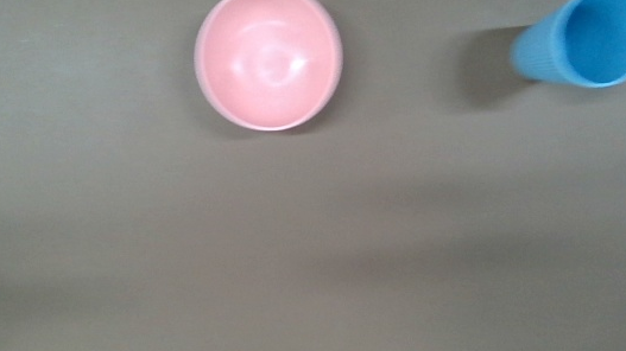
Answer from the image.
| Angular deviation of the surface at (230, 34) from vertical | 44 degrees |
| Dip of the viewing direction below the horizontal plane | 82 degrees |
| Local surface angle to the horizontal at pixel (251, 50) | 19 degrees |
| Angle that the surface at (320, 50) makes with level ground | 50 degrees |
